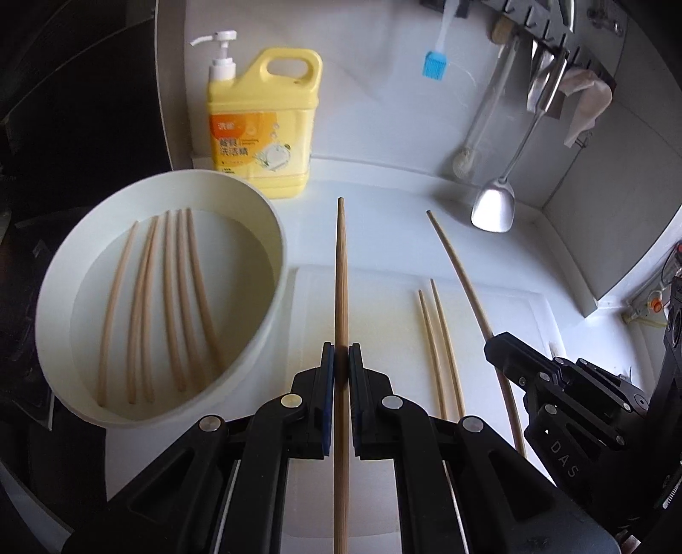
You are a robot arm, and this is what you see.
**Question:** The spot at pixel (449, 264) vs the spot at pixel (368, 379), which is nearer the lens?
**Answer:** the spot at pixel (368, 379)

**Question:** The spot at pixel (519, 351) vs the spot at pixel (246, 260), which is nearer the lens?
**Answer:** the spot at pixel (519, 351)

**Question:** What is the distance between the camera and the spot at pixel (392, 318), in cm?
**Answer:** 26.8 centimeters

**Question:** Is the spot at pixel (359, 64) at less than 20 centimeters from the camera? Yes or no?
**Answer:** no

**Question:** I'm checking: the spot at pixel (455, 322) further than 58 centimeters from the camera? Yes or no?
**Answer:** no

